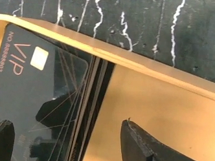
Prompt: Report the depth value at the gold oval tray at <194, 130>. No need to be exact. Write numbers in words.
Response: sixteen centimetres

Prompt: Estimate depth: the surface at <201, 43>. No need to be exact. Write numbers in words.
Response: fifteen centimetres

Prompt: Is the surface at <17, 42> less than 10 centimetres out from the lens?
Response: no

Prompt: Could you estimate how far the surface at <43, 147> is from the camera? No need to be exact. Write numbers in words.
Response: sixteen centimetres

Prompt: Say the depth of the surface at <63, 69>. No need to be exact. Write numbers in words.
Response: fifteen centimetres

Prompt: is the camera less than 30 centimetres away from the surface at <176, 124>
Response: yes

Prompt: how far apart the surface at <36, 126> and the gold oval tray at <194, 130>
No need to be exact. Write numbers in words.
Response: nine centimetres

